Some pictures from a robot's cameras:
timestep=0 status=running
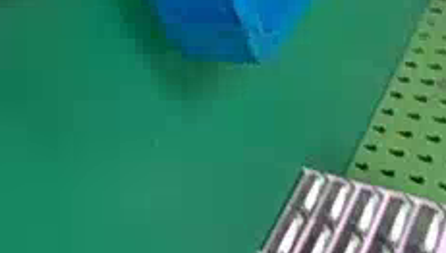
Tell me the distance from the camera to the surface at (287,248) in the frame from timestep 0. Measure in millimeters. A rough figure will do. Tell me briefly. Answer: About 614 mm.
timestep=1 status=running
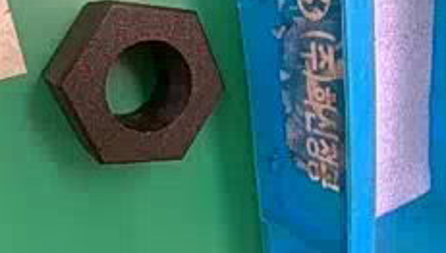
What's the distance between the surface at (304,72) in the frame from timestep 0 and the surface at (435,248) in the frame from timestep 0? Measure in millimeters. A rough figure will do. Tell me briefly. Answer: ~294 mm
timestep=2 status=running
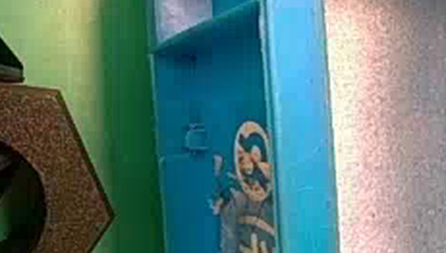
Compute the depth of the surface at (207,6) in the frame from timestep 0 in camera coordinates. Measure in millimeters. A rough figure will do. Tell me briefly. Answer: About 348 mm from the camera.
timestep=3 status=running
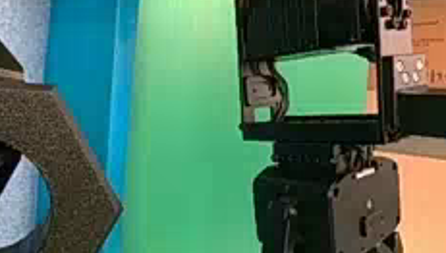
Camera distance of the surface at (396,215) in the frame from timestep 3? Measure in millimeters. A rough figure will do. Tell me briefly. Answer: Close to 274 mm.
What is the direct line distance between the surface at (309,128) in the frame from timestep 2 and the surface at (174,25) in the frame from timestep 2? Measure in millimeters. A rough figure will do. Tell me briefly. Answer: Best guess: 92 mm.
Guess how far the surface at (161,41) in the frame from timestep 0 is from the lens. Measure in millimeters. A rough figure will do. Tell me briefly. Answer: Depth: 402 mm.
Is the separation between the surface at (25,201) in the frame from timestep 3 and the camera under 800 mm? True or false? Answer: true
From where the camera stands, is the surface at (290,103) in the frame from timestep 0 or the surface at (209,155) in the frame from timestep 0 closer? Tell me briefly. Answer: the surface at (209,155) in the frame from timestep 0
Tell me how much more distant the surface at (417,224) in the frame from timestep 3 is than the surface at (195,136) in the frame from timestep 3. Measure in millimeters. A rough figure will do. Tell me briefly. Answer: It's 1587 mm deeper.
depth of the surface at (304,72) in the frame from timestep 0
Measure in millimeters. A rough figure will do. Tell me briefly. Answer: About 646 mm from the camera.
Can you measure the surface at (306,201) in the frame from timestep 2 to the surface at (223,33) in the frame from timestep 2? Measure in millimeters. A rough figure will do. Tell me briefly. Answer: It's about 68 mm.
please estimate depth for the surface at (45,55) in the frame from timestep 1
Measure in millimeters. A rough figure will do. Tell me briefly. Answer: Estimated at 238 mm.
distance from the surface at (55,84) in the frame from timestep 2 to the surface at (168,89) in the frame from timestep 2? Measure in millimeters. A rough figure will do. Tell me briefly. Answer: They're about 52 mm apart.
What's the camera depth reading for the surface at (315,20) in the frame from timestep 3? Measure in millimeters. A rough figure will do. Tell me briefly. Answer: It's about 228 mm away.
